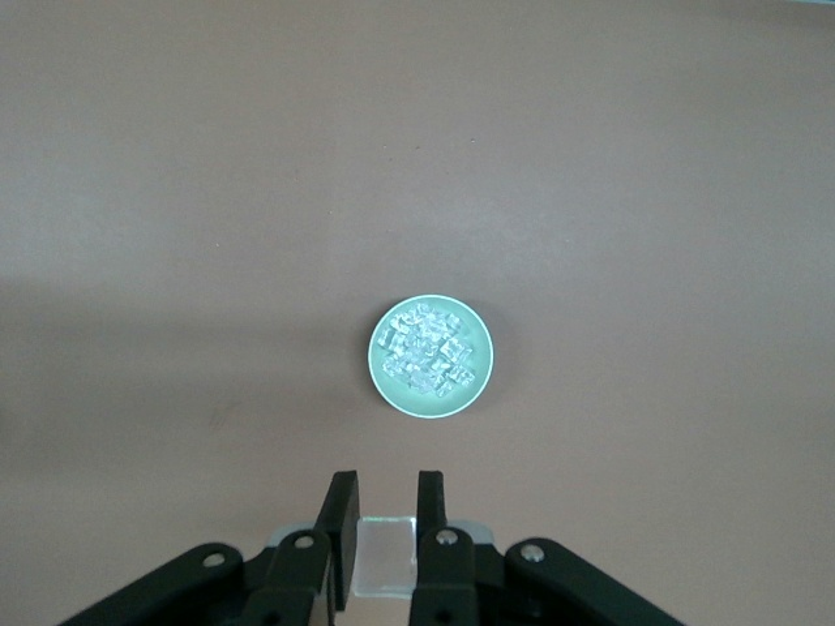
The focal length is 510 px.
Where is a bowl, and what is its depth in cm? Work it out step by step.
Position in the image: (398, 391)
Opposite edges: (368, 356), (492, 356)
Apparent size = 492 - 368 = 124 px
Actual size ≈ 13.8 cm
Depth = focal length * actual size / apparent size = 510 * 13.8 / 124 = 56.8 cm
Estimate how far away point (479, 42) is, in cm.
56.5
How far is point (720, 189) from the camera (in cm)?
59.0
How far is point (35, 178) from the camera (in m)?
0.559
